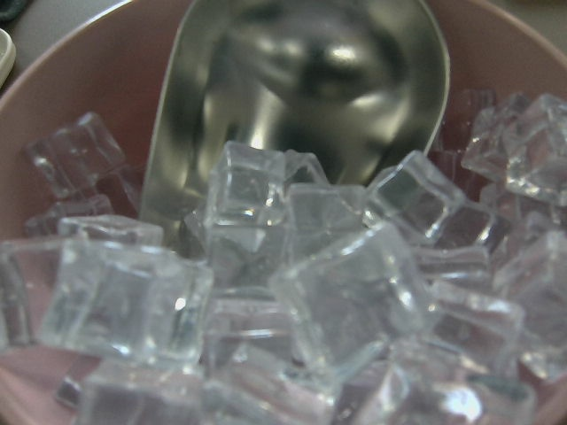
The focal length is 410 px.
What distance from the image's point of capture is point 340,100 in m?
0.166

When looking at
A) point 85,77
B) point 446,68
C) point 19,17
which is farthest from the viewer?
point 19,17

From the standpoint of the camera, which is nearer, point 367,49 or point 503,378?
point 503,378

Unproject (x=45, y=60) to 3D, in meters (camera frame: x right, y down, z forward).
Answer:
(-0.093, -0.060, 0.160)

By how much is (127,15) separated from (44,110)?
0.053 metres

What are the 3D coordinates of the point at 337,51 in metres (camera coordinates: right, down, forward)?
(0.021, -0.064, 0.162)

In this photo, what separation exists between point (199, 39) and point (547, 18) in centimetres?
26.8

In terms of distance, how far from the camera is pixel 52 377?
102 mm

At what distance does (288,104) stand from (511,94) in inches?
3.45

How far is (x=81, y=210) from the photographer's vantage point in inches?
6.46

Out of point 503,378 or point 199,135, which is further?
point 199,135

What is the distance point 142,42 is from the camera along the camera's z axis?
0.184 meters

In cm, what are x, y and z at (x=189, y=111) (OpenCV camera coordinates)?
(-3.7, -4.0, 15.9)

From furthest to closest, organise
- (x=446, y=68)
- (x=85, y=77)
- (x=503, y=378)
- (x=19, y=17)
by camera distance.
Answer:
(x=19, y=17) > (x=85, y=77) > (x=446, y=68) > (x=503, y=378)

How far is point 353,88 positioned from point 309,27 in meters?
0.029

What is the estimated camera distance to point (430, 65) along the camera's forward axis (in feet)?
0.501

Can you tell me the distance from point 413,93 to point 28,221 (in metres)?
0.153

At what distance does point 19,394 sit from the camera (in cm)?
9.7

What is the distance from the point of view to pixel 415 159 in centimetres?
14.4

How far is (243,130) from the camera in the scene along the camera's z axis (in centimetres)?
17.0

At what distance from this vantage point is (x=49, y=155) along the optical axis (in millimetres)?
164

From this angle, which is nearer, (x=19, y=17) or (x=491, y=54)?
(x=491, y=54)
